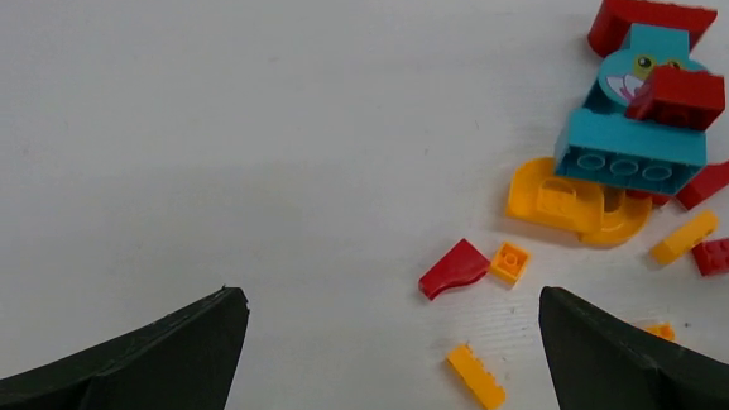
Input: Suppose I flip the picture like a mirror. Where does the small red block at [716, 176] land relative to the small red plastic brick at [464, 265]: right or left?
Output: left
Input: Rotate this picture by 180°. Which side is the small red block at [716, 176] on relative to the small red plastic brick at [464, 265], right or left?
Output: left
